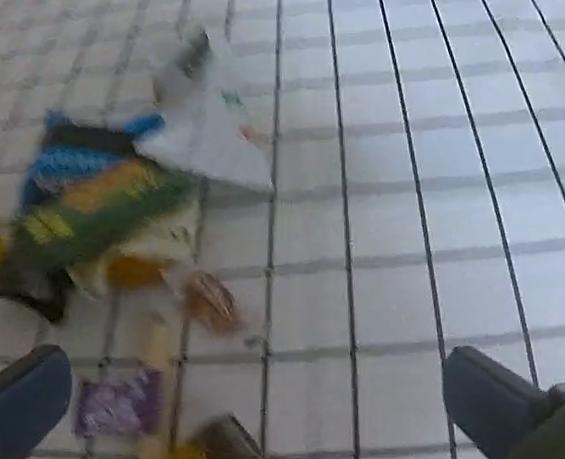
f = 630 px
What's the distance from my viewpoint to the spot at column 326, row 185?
About 32.5 centimetres.

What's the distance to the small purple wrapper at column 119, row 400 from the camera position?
About 25.9 centimetres.

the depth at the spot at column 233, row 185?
About 33.5 centimetres.

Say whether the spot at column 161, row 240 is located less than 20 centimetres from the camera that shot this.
No.

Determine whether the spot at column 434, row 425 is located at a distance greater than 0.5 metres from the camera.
No.

